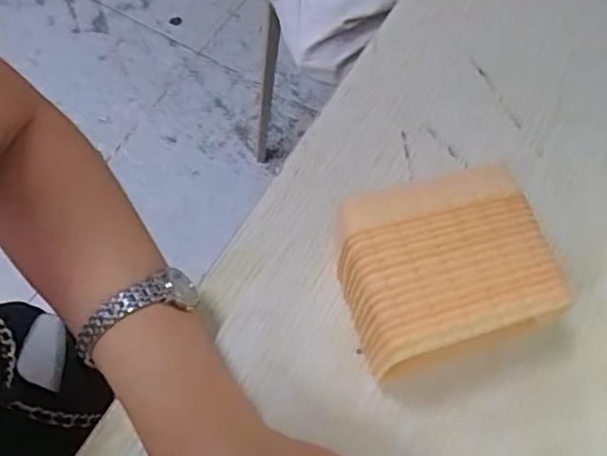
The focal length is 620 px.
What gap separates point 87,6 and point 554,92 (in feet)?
4.18

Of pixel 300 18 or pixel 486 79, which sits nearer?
pixel 486 79

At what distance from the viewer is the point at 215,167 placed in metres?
1.24

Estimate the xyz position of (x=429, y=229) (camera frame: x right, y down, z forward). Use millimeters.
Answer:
(63, 1, 306)

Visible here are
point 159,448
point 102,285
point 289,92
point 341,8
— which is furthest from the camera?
point 289,92

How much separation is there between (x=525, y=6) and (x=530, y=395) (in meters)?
0.28

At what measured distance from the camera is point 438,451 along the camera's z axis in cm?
32.2

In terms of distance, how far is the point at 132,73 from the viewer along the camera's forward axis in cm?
131.3

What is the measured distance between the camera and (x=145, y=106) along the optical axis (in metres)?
1.29

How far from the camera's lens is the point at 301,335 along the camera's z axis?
13.70 inches

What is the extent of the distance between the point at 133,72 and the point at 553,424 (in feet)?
3.90

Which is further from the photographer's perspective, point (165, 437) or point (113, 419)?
point (113, 419)

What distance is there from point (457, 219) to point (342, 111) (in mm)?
138

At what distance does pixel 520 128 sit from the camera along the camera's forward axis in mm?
413

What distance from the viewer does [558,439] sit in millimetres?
323

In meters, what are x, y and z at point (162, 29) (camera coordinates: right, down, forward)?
(-0.318, -0.449, 1.407)

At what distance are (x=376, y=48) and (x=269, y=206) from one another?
14.8cm

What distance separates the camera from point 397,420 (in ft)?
1.07

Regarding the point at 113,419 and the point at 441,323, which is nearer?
the point at 441,323

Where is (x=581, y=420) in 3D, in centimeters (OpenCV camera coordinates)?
(15.0, 10.3, 32.8)

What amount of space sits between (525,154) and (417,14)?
0.13m

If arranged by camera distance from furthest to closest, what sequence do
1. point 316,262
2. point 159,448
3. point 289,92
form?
point 289,92 > point 316,262 > point 159,448

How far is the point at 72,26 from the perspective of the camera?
1.41 metres
